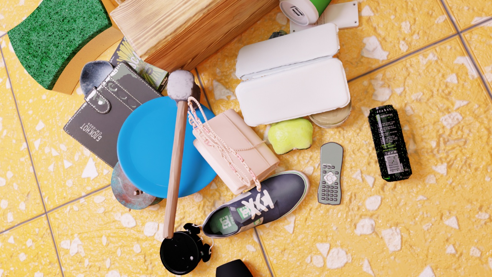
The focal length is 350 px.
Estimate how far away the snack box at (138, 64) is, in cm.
82.0
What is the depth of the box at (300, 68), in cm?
66.9
